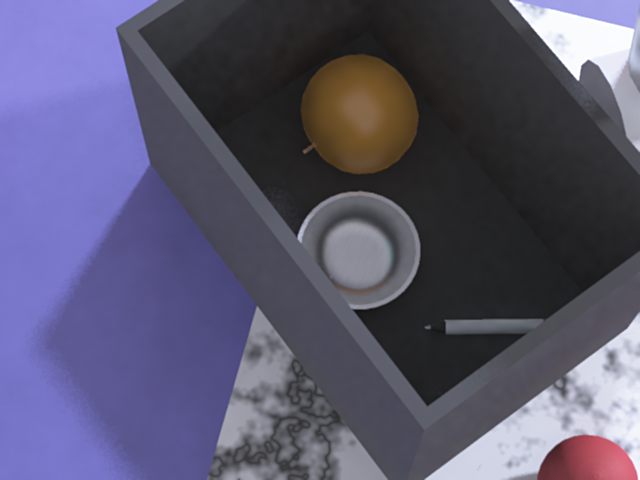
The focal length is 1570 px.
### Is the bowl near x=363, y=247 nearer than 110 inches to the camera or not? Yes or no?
yes

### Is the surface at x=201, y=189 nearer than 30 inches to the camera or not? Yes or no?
no

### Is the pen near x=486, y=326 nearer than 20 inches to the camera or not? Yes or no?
no

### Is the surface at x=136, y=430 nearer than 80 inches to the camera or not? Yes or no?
yes

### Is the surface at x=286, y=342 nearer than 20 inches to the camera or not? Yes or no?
no

